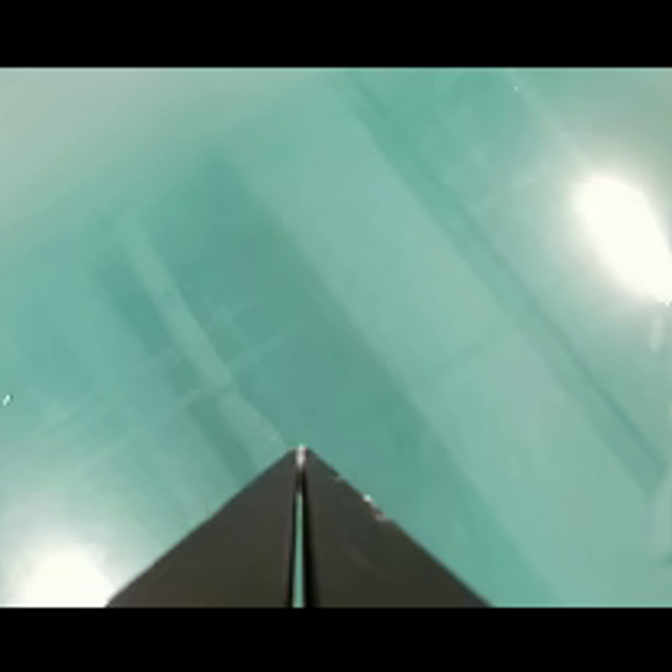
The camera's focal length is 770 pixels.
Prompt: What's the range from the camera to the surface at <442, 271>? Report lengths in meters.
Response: About 0.52 meters from the camera.

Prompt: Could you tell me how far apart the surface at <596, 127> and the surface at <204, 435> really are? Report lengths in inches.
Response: I get 14 inches.

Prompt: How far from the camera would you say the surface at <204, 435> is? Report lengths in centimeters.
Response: The depth is 48 centimeters.

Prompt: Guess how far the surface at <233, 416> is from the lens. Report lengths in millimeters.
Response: That's 479 millimeters.

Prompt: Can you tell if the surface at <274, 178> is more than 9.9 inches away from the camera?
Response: Yes.

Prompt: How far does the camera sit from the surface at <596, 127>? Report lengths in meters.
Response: It's 0.57 meters away.

